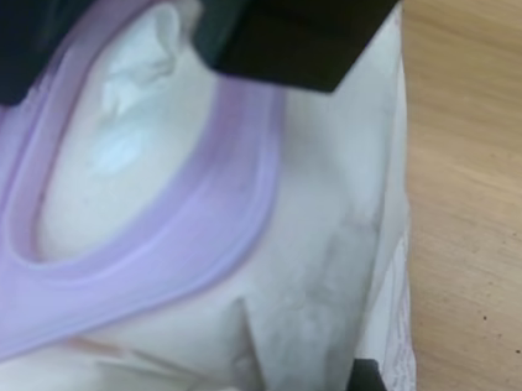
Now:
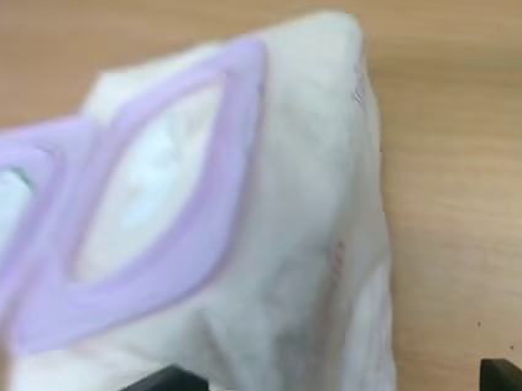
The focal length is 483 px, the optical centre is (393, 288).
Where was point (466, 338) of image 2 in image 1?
[467, 331]
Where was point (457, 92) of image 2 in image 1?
[498, 57]
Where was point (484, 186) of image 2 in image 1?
[513, 164]
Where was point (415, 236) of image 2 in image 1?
[425, 204]
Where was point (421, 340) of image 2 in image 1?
[413, 323]
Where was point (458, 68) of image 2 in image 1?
[504, 32]
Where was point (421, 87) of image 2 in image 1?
[459, 42]
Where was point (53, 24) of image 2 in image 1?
out of view
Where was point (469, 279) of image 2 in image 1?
[480, 264]
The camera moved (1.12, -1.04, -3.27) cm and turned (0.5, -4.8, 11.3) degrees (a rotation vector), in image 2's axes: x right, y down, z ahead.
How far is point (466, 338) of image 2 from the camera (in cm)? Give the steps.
Match in image 1: (467, 331)
Lens distortion: small
Corrected for the turn = (467, 331) rotated by (-0.5, 4.8, -11.3) degrees = (516, 316)
Shift in x = 516 − 466 = 50 px
Pixels from centre = 516 − 393 = 123 px
Depth = (focal length × move right − pixels from centre × move ahead) ÷ shift = (483 × 1.12 − 123 × (-3.27)) ÷ 50 = (540.96 − (-402.21)) ÷ 50 = 943.17 ÷ 50 = 18.9 cm
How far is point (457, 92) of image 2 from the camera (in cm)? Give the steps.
Match in image 1: (498, 57)
Lens distortion: small
Corrected for the turn = (498, 57) rotated by (-0.5, 4.8, -11.3) degrees = (492, 38)
Shift in y = 38 − 92 = -54 px
Pixels from centre = 38 − 288 = -250 px
Depth = (focal length × move down − pixels from centre × move ahead) ÷ shift = (483 × (-1.04) − (-250) × (-3.27)) ÷ (-54) = (-502.32 − 817.5) ÷ (-54) = -1319.82 ÷ (-54) = 24.4 cm
